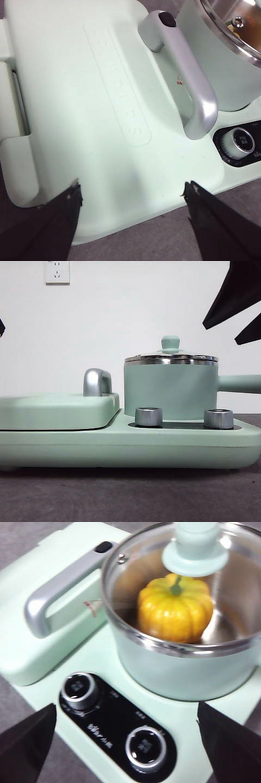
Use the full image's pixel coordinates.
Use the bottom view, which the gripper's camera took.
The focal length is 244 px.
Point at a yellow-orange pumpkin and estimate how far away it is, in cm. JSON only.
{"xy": [175, 608], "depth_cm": 24.2}
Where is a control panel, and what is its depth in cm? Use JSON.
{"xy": [116, 731], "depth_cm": 22.8}
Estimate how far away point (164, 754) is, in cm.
19.8
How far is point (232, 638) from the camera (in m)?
0.268
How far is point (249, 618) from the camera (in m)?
0.244
